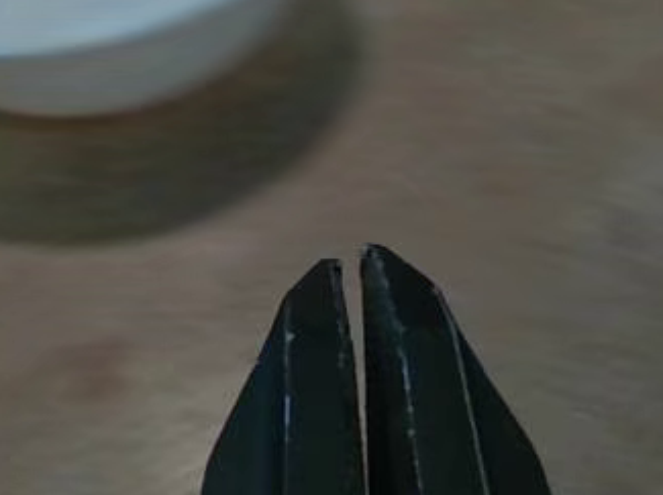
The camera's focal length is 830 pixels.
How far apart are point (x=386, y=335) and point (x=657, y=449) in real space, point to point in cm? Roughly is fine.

Around 10 centimeters.

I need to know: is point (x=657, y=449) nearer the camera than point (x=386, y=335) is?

No.

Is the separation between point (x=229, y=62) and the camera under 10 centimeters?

No.

